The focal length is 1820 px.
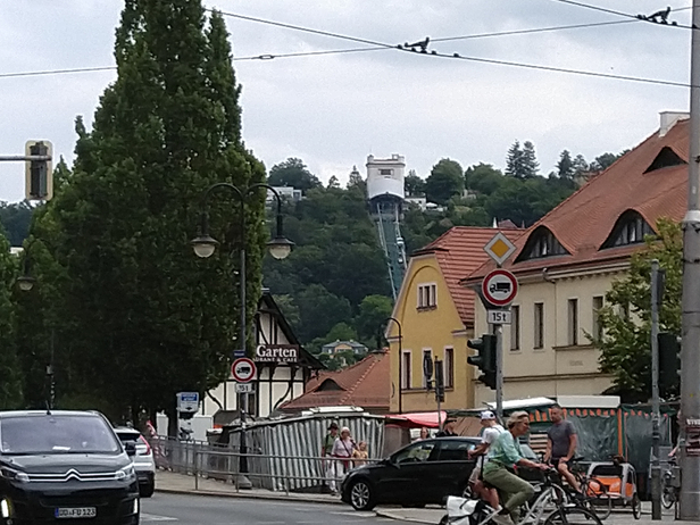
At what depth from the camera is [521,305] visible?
71451mm

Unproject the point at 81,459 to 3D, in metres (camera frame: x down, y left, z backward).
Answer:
(2.29, 3.12, -21.09)

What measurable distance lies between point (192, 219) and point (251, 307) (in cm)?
373

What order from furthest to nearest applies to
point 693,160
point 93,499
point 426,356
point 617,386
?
point 426,356 → point 617,386 → point 693,160 → point 93,499

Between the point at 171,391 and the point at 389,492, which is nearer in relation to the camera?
the point at 389,492

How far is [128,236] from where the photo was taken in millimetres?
60142

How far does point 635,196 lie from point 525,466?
49661mm

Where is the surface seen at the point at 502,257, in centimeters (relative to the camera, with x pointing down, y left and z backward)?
(-7, -202, -2409)

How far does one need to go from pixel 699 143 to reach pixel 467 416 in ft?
65.4

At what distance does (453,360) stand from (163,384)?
1976 cm

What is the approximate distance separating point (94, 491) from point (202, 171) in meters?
40.6

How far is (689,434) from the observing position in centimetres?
2680

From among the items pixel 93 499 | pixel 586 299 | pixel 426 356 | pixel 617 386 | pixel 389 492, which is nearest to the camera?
pixel 93 499

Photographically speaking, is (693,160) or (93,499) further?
(693,160)

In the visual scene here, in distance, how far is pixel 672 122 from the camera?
72.1 m

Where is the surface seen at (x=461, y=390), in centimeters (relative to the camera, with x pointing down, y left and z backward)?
(538, -471, -7684)

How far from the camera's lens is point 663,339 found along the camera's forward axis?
26.7 metres

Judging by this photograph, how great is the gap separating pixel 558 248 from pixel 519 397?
20.4 ft

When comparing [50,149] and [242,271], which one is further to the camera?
[242,271]

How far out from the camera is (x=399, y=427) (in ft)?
158

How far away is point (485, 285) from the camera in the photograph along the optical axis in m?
23.9

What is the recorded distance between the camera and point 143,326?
60.2 m

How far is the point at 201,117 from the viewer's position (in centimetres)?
6125
